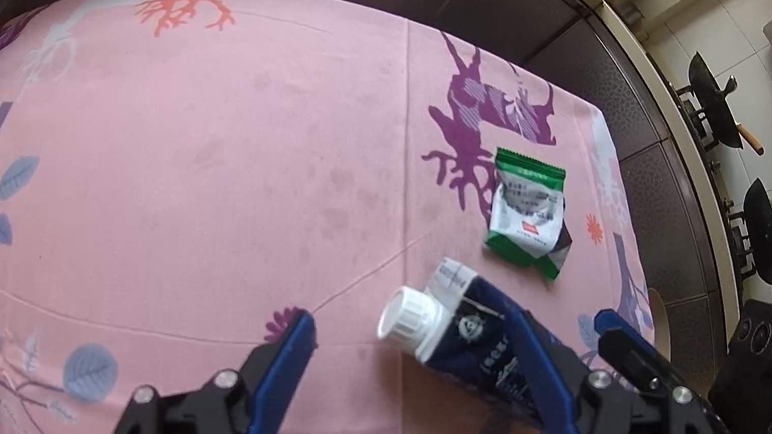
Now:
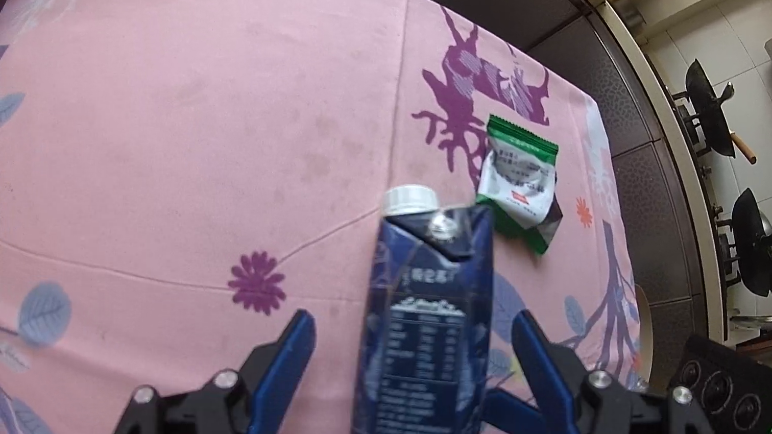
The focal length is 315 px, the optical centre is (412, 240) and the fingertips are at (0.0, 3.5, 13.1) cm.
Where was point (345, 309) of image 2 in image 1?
[372, 352]
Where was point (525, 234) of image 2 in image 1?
[537, 262]
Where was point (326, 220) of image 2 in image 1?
[349, 272]
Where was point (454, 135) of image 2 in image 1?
[464, 172]
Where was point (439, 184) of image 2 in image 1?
[452, 223]
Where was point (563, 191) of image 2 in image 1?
[573, 210]
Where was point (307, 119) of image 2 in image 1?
[322, 174]
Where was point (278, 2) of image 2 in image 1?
[282, 48]
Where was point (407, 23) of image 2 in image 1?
[410, 56]
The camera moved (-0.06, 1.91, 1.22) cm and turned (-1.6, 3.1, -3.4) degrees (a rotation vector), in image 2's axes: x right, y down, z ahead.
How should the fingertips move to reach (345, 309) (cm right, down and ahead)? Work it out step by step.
In image 1: (372, 352)
Lens distortion: too large to triangulate
Estimated depth ≈ 14.0 cm
Right of the camera ≈ -3.1 cm
Down from the camera ≈ 3.2 cm
From the fingertips = (right, down, depth) - fingertips = (-3.1, 3.2, 14.0) - (0.0, 3.5, 13.1) = (-3.1, -0.3, 0.9) cm
Between the fingers? maybe
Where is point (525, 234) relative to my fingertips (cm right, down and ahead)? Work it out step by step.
In image 1: (537, 262)
Lens distortion: too large to triangulate
Estimated depth ≈ 21.2 cm
Right of the camera ≈ 8.0 cm
Down from the camera ≈ -0.4 cm
From the fingertips = (right, down, depth) - fingertips = (8.0, -0.4, 21.2) - (0.0, 3.5, 13.1) = (8.0, -3.9, 8.1) cm
Between the fingers? no
